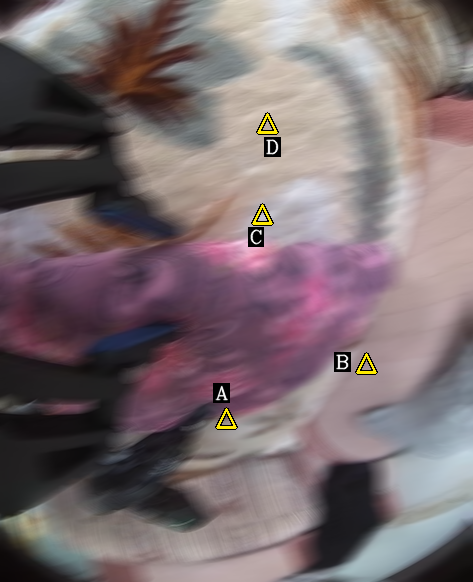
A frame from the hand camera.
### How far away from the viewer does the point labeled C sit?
Approx. 0.153 meters

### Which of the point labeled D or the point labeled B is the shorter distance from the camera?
The point labeled D

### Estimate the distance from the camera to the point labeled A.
Approx. 0.295 meters

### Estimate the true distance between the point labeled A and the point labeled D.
Approx. 0.359 meters

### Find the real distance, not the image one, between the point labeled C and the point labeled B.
Approx. 0.309 meters

